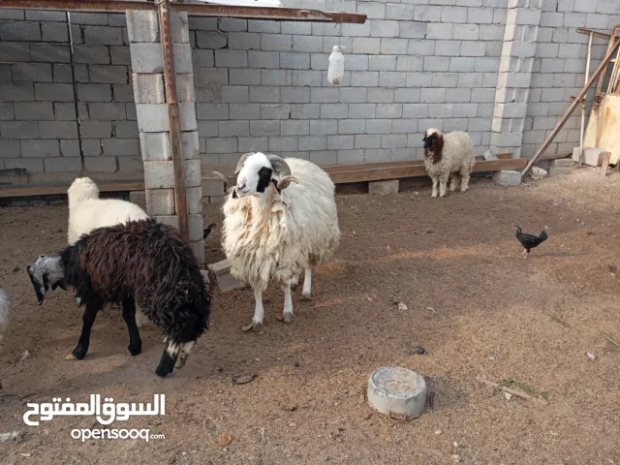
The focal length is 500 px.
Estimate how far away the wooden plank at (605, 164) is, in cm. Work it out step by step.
Opposite edges: (607, 151), (603, 177)
True span ≈ 35.2 cm
Span in the image = sqrt((607 - 603)^2 + (177 - 151)^2) = 26 px
Distance = focal length * true span / span in the image = 500 * 35.2 / 26 = 676.9 cm
